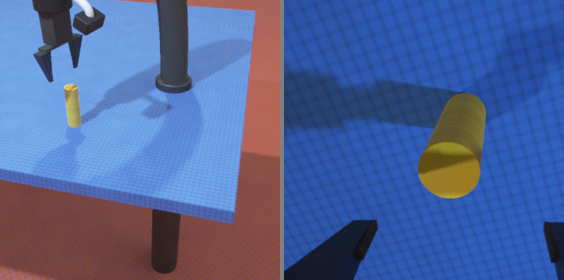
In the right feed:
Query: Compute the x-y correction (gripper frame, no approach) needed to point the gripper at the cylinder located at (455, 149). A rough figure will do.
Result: 0 centimeters left / 2 centimeters up
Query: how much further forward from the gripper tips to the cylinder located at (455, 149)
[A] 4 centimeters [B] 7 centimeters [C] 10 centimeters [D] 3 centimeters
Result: D
